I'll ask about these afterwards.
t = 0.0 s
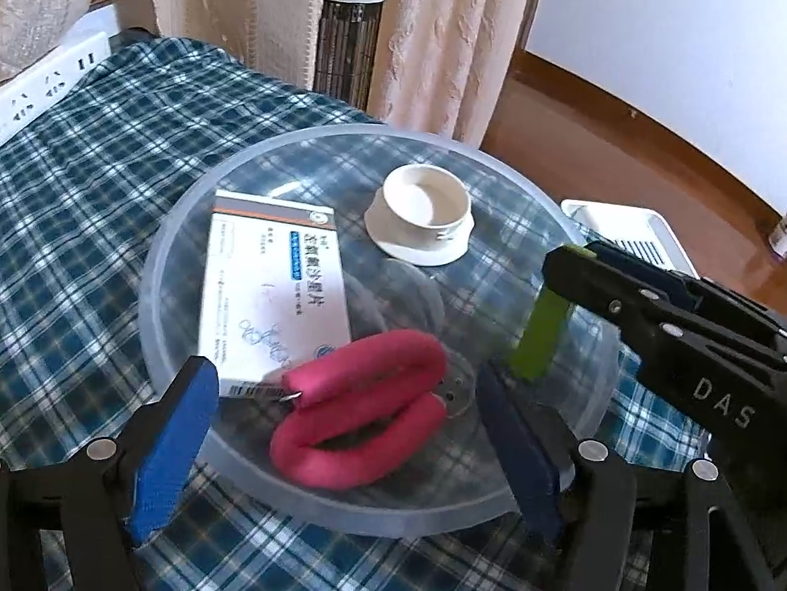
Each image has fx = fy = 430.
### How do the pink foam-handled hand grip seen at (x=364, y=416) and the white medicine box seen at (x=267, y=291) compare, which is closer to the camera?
pink foam-handled hand grip

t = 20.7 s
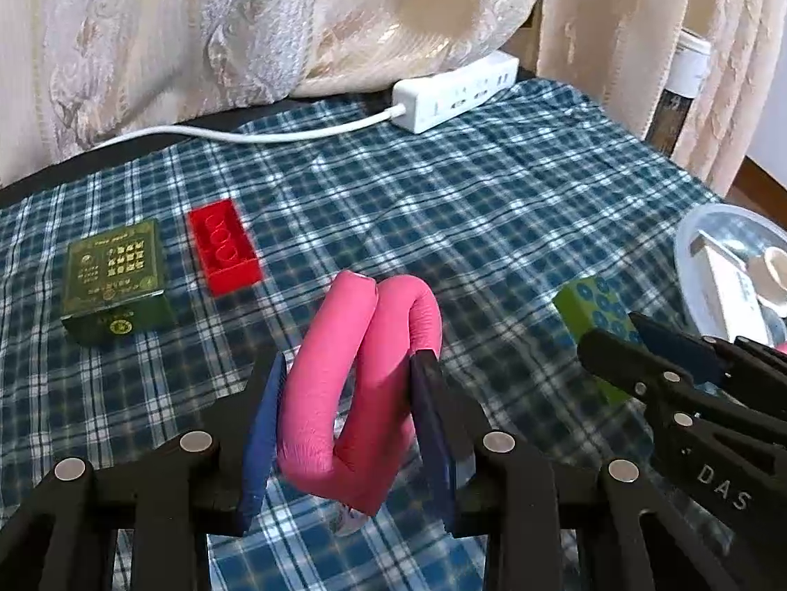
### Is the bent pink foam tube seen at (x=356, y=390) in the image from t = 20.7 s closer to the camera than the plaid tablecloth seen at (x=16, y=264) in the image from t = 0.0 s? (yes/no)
yes

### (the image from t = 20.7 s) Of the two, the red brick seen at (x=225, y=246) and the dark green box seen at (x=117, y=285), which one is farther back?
red brick

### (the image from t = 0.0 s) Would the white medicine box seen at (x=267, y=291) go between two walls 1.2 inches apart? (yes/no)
no

